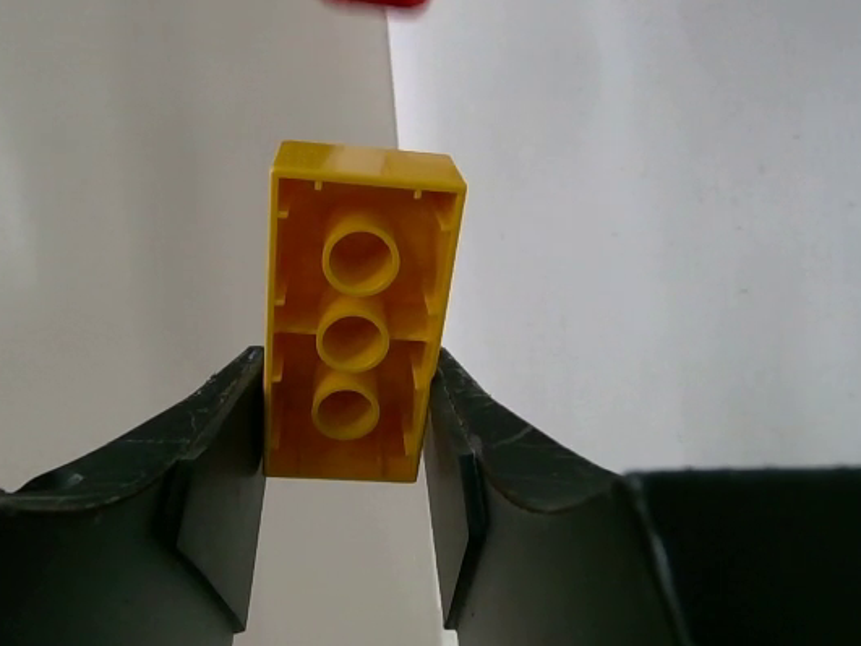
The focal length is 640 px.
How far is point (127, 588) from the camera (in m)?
0.061
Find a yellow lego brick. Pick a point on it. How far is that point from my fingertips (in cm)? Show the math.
Where the fingertips would meet: pixel (344, 360), depth ≈ 14.9 cm
Yellow lego brick: pixel (367, 218), depth ≈ 10.8 cm
Ahead = object depth - fingertip depth = 10.8 - 14.9 = -4.1 cm
Right of the fingertips ≈ 0.5 cm
Down from the fingertips ≈ -2.9 cm
Straight-line distance = sqrt(ahead^2 + right^2 + down^2) = sqrt((-4.1)^2 + 0.5^2 + (-2.9)^2) = 5.0 cm
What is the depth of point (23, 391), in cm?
57.2
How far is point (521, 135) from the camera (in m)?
0.467
